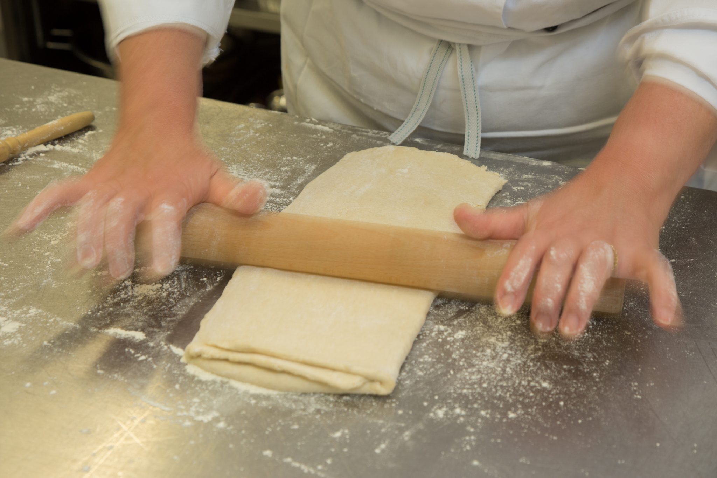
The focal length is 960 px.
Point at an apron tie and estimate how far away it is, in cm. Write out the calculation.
Pixel: (430, 90)
Edge pixels: (453, 43), (463, 153)
Size in pixels = sqrt((463 - 453)^2 + (153 - 43)^2) = 110 px
True size: about 12.3 cm
Distance from the camera = focal length * true size / size in pixels = 960 * 12.3 / 110 = 107.3 cm
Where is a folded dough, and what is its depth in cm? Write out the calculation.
Pixel: (335, 307)
Edge pixels: (249, 380), (457, 157)
Size in pixels = sqrt((457 - 249)^2 + (380 - 157)^2) = 305 px
True size: about 25.9 cm
Distance from the camera = focal length * true size / size in pixels = 960 * 25.9 / 305 = 81.5 cm
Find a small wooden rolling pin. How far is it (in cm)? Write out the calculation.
Pixel: (357, 251)
Edge pixels: (185, 229), (622, 286)
Size in pixels = sqrt((622 - 185)^2 + (286 - 229)^2) = 441 px
True size: about 38.3 cm
Distance from the camera = focal length * true size / size in pixels = 960 * 38.3 / 441 = 83.4 cm
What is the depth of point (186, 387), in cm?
75.7
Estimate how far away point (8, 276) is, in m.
0.860
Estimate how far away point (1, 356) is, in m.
0.777
